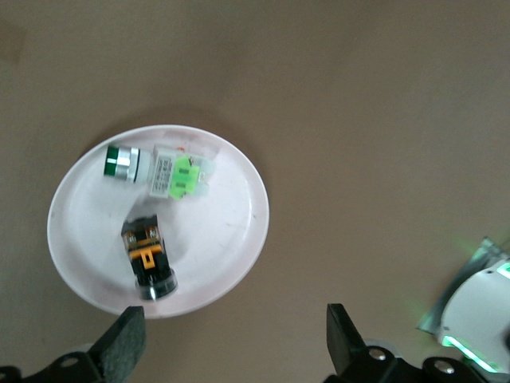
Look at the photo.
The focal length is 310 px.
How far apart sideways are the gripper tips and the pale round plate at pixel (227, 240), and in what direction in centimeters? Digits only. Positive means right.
-2.1

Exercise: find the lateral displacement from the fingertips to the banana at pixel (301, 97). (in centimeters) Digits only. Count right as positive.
not in the image

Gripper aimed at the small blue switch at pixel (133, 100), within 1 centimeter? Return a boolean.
small blue switch not found

